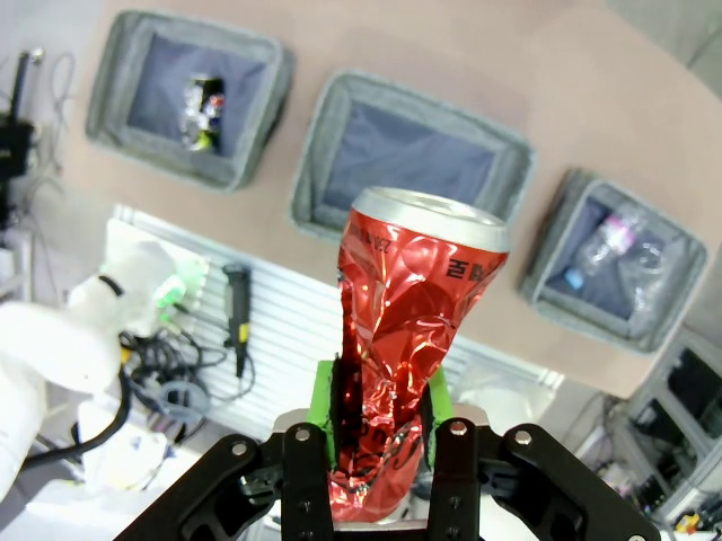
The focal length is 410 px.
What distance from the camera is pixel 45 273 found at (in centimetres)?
171.3

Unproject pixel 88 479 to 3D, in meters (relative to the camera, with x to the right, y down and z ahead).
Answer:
(-0.817, 0.607, 0.964)

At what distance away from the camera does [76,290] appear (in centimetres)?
59.7

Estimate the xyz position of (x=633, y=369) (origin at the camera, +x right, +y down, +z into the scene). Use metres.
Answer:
(0.538, 0.174, 0.673)

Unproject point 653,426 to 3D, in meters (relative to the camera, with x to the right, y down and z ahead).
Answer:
(1.389, 0.689, 1.505)

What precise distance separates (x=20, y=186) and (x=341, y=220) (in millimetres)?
1968

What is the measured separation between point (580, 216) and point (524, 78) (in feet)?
0.745

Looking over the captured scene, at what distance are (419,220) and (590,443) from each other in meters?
2.227

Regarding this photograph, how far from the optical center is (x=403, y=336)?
109 millimetres

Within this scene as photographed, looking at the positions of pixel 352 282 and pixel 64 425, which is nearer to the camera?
pixel 352 282

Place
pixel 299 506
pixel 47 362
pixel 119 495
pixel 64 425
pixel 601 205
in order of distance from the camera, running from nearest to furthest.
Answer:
pixel 299 506 < pixel 47 362 < pixel 601 205 < pixel 119 495 < pixel 64 425

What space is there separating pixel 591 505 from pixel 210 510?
8.9cm

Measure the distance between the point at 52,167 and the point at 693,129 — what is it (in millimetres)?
2256

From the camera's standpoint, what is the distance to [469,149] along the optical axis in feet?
1.835

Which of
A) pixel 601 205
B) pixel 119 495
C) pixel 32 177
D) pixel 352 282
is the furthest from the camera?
pixel 32 177

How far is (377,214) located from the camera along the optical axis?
0.107m

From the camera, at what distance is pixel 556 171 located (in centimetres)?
56.3

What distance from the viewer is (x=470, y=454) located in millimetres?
95

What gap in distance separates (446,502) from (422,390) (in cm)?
4.1

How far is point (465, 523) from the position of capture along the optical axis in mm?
75

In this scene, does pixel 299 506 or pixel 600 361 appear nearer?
pixel 299 506

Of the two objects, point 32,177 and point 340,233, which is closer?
point 340,233

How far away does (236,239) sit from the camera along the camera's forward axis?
64.2 cm
